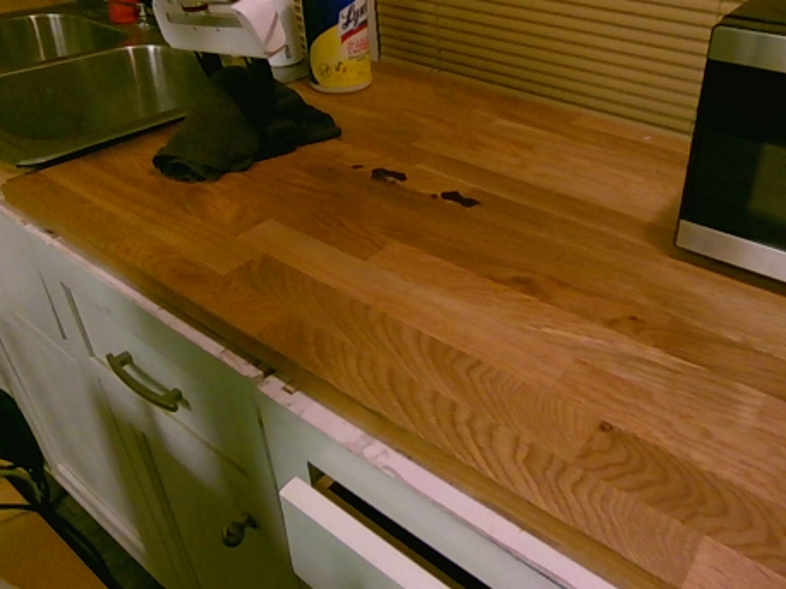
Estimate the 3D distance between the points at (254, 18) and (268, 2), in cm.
3.0
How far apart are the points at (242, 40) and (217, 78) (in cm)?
12.3
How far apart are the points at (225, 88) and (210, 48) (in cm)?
7.7
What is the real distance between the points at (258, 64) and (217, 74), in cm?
10.4
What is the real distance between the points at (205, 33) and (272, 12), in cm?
10.9
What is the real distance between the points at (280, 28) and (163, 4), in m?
0.170
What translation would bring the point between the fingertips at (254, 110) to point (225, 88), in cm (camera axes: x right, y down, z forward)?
-4.0, -3.1, -0.3
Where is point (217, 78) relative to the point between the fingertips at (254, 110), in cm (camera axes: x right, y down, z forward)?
-4.6, -4.2, -1.8
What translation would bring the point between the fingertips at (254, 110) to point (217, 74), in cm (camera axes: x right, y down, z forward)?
-4.6, -4.6, -1.9
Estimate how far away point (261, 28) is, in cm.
81.3
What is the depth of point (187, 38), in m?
0.894
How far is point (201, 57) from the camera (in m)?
0.917
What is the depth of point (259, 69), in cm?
87.2
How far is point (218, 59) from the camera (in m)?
0.930
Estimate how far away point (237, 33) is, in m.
0.833
